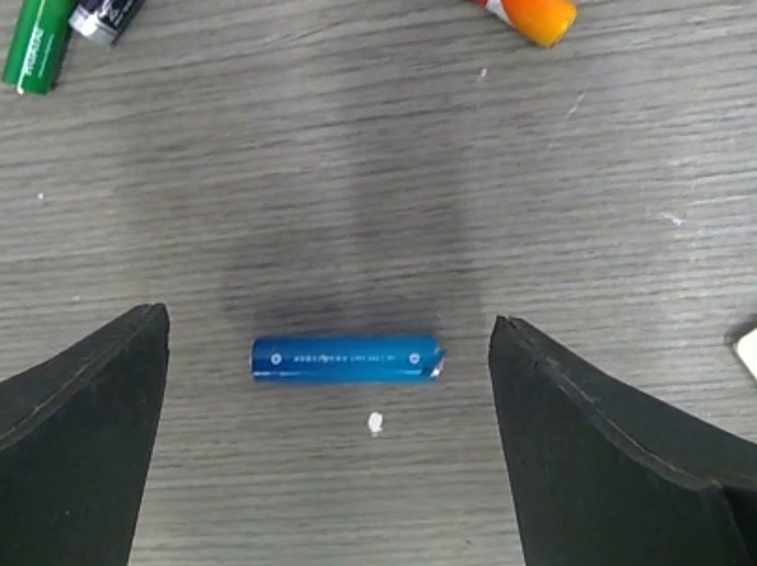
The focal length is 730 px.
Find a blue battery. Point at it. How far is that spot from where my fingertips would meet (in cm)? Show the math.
Where the fingertips would meet: pixel (326, 333), depth ≈ 14.9 cm
Blue battery: pixel (282, 358), depth ≈ 16.2 cm
Forward = object depth − fingertip depth = 16.2 − 14.9 = 1.3 cm
Right of the fingertips ≈ -1.0 cm
Down from the fingertips ≈ 0.7 cm
Total distance = √(forward² + right² + down²) = √(1.3² + (-1.0)² + 0.7²) = 1.8 cm
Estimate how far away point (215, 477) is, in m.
0.18
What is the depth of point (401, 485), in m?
0.17
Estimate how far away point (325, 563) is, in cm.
17.9
